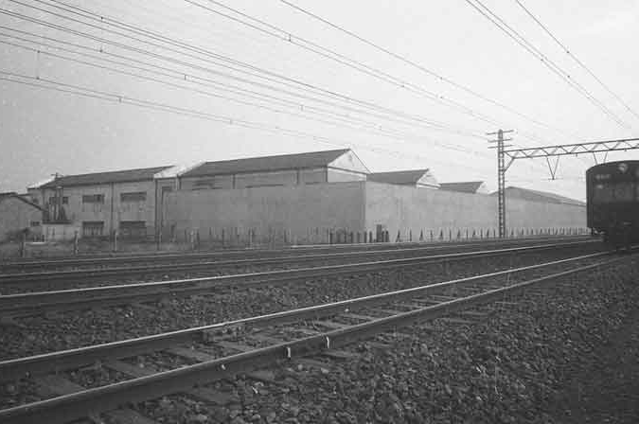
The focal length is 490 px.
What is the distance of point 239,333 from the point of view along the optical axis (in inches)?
245

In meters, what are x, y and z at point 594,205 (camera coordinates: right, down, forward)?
(12.17, -0.27, 21.61)

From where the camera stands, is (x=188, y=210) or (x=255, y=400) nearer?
(x=255, y=400)

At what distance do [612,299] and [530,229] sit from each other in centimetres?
5634

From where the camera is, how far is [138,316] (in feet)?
25.2

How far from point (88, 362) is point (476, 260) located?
1428 centimetres

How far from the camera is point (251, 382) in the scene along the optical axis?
457 centimetres

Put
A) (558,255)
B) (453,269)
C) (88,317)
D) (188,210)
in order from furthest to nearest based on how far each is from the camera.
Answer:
(188,210)
(558,255)
(453,269)
(88,317)

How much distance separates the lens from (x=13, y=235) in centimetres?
4062

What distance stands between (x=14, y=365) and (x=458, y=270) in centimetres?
1185

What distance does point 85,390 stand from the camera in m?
3.95

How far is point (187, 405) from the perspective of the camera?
4.03 m

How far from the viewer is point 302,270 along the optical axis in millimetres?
11842

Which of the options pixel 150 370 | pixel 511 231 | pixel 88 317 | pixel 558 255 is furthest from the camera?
pixel 511 231

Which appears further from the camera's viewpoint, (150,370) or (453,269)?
(453,269)

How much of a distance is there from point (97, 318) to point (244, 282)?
3659 millimetres

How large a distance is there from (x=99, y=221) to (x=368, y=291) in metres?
49.4

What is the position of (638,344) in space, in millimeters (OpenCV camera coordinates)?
(4279, 1784, 6589)

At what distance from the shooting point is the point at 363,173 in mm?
49757

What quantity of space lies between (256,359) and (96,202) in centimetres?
5433

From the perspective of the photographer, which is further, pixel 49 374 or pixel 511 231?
pixel 511 231

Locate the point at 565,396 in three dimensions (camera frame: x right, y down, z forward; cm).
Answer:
(248, 185, 495)

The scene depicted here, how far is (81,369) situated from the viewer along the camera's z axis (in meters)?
4.83
